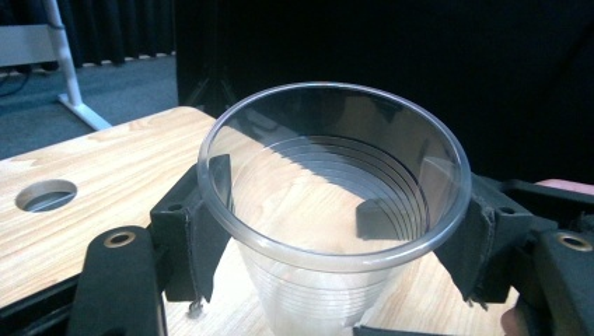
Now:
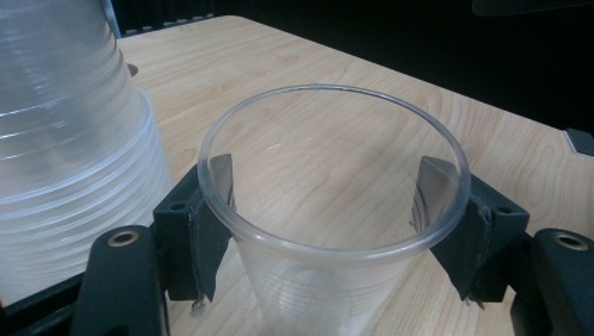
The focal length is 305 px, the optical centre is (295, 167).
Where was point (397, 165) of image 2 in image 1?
out of view
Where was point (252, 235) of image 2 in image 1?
moved
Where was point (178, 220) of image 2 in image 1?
on the gripper
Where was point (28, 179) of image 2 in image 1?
out of view
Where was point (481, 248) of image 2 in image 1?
on the gripper
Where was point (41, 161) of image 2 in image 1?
out of view
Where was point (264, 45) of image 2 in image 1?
hidden
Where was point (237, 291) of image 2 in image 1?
out of view
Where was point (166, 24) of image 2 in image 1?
[126, 60]
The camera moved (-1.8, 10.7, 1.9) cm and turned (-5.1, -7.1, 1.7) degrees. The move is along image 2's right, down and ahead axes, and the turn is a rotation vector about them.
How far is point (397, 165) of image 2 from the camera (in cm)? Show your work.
Match in image 1: out of view, so can't triangulate
Estimated depth ≈ 11.6 cm
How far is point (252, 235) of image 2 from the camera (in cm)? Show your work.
Match in image 1: it moved, so can't triangulate
Estimated depth ≈ 6.4 cm
